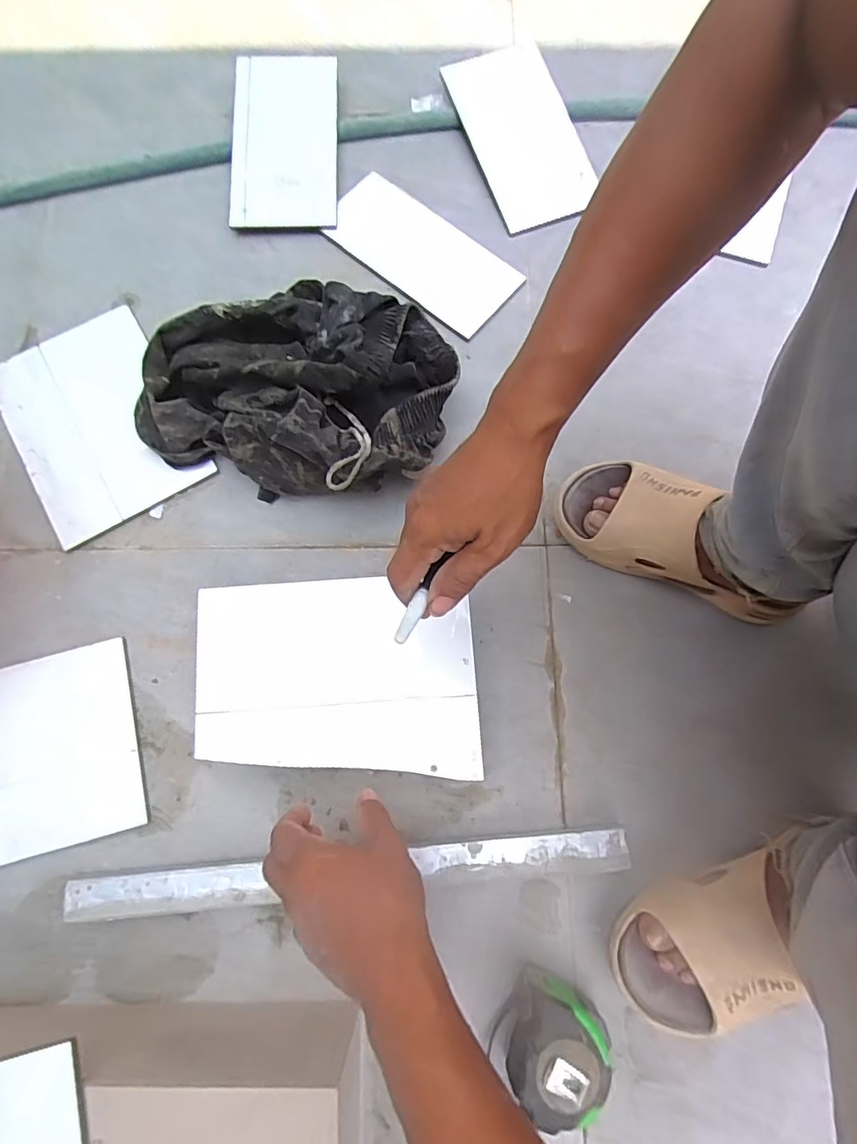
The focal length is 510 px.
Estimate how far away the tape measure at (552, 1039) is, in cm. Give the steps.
Edge pixels: (548, 971), (547, 1133)
Physical size ~ 13.5 cm
Size in pixels = sqrt((548 - 547)**2 + (1133 - 971)**2) = 162 px
Distance = focal length * physical size / size in pixels = 510 * 13.5 / 162 = 42.5 cm
